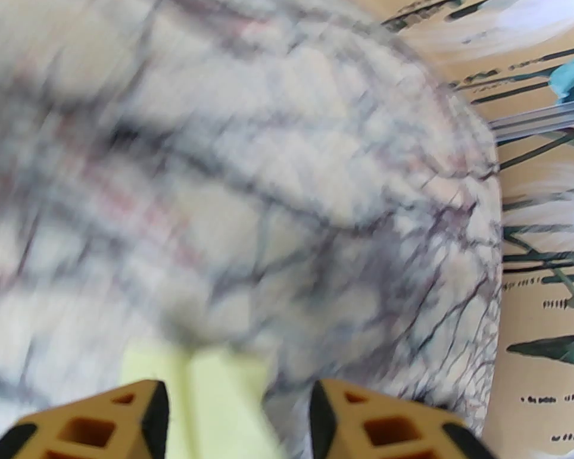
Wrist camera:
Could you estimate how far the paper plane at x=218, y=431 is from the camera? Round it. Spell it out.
Twenty-two centimetres.

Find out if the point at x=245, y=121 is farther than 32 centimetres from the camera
No.

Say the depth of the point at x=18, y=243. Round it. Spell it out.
Fifteen centimetres.

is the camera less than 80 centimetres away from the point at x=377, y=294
Yes.

